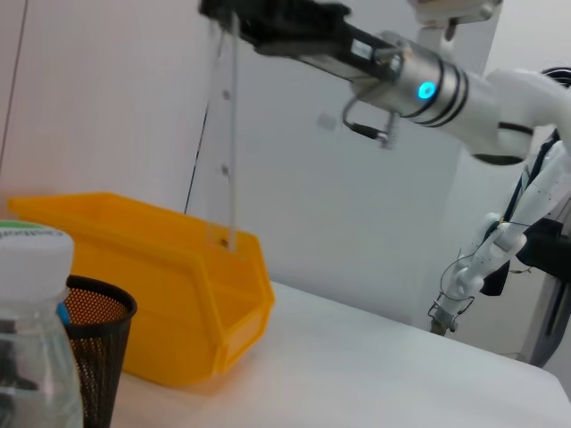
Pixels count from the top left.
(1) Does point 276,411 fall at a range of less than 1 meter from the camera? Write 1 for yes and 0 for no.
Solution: 1
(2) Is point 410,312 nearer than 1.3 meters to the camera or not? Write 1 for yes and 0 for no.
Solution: 1
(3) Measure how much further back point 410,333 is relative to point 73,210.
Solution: 0.21 meters
